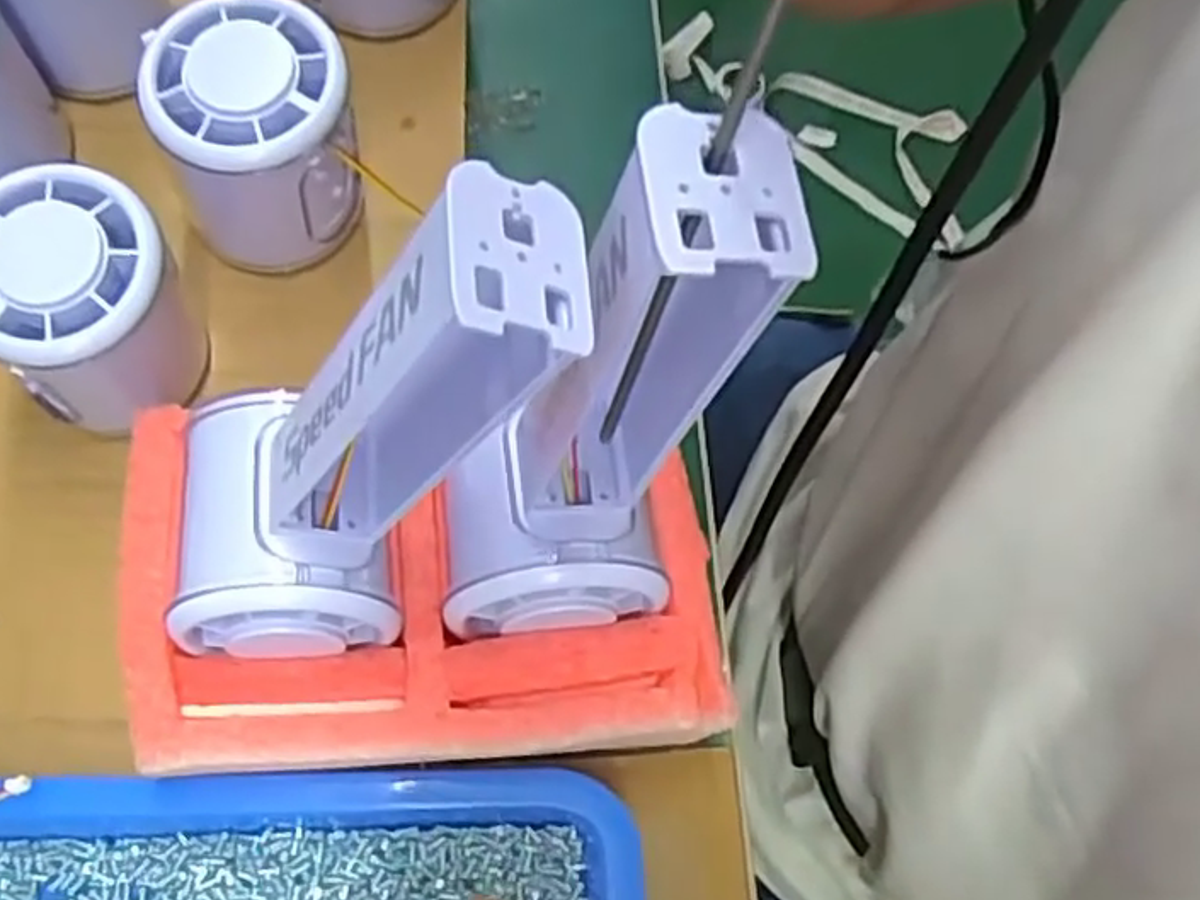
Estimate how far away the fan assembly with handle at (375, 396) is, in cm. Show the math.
Opposite edges: (534, 185), (210, 655)
Physical span ~ 12.2 cm
Apparent span = sqrt((534 - 210)**2 + (655 - 185)**2) = 571 px
Focal length ~ 1050 px
Depth = focal length * physical span / apparent span = 1050 * 12.2 / 571 = 22.4 cm
